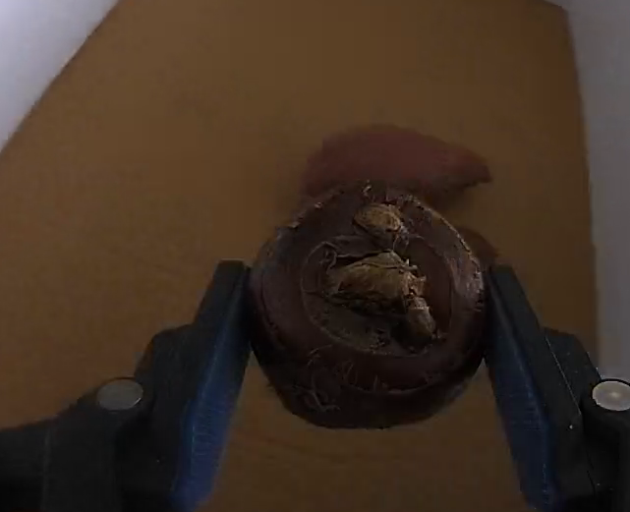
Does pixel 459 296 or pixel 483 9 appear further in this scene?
pixel 483 9

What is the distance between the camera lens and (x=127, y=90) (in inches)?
10.90

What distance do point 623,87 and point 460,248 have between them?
25.6cm

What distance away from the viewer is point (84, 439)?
76mm

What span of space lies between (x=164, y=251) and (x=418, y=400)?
16.2cm

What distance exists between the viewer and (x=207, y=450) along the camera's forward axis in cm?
8.6

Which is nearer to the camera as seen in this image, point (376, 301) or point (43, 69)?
point (376, 301)

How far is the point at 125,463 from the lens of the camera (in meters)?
0.08

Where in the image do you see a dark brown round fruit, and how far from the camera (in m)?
(368,308), 0.104 m

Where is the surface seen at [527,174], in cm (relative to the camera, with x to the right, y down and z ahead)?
(11.5, -4.2, 31.4)

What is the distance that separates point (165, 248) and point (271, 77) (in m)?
0.12

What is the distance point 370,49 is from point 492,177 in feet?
0.34

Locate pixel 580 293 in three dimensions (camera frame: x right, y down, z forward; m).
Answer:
(0.130, 0.023, 0.281)

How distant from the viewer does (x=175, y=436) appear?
0.08m

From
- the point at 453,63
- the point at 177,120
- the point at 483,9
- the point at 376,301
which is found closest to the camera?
the point at 376,301

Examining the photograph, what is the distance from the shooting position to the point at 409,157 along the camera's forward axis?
0.26m

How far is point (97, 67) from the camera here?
0.28 meters

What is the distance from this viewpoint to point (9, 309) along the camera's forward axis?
0.699 ft
